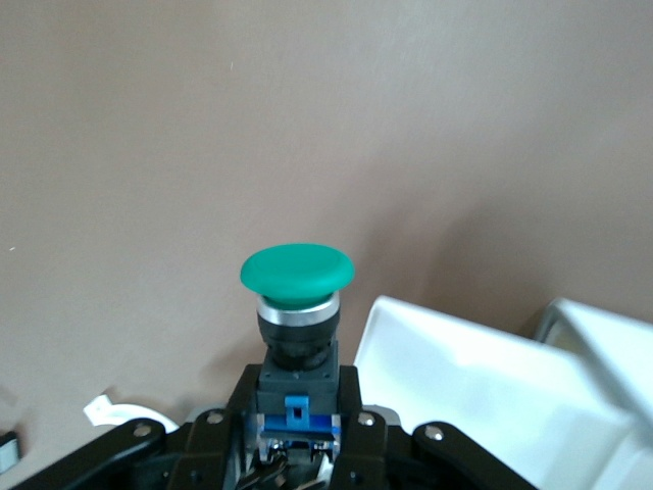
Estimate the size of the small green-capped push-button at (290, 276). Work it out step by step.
Real size ≈ 3.8 cm
Edges: (241, 276), (353, 276)
Size in pixels = 353 − 241 = 112 px
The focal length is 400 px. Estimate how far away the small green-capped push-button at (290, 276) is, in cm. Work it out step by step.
Distance = focal length × real size ÷ size in pixels = 400 × 3.8 ÷ 112 = 13.6 cm
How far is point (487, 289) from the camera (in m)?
0.341
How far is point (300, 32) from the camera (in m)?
0.308
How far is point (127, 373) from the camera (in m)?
0.454
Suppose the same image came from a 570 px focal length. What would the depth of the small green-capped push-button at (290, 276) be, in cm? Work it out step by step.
Distance = focal length × real size ÷ size in pixels = 570 × 3.8 ÷ 112 = 19.3 cm
